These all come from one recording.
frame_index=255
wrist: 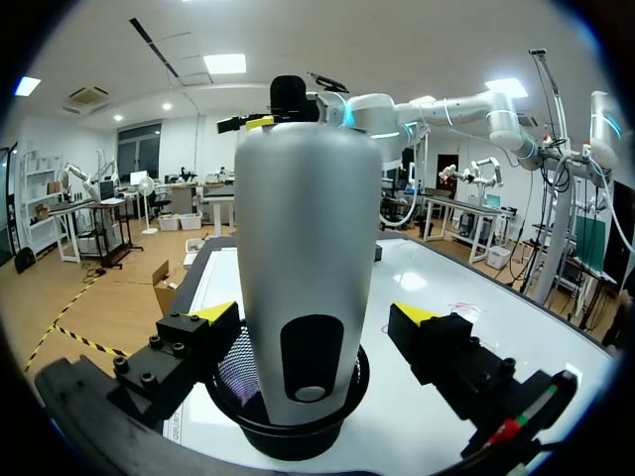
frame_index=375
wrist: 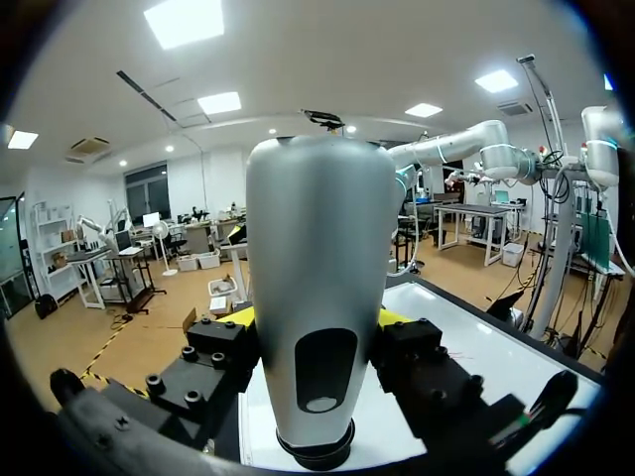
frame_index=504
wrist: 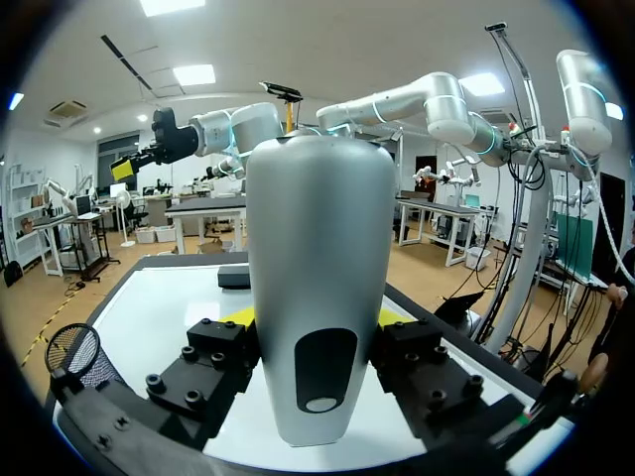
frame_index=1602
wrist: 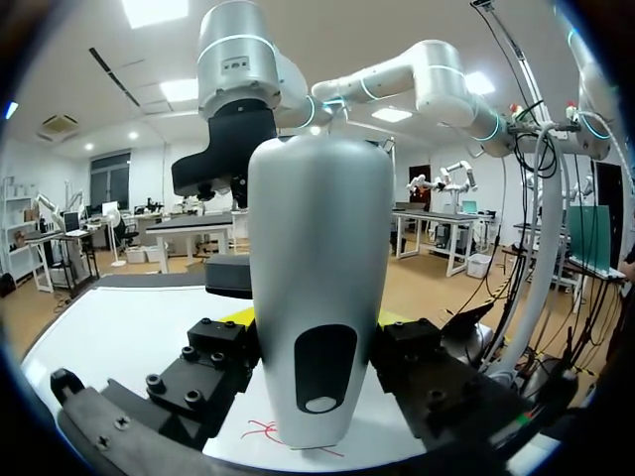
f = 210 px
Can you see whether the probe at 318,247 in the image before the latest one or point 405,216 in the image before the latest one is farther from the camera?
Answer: Point 405,216 in the image before the latest one.
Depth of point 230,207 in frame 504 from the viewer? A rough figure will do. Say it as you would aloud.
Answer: One hundred forty-eight centimetres.
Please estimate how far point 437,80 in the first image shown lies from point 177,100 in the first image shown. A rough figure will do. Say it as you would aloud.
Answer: Four hundred seventy-two centimetres.
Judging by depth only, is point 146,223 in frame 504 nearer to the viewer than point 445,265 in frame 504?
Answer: No.
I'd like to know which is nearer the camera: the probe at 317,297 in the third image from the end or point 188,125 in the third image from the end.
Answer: The probe at 317,297 in the third image from the end.
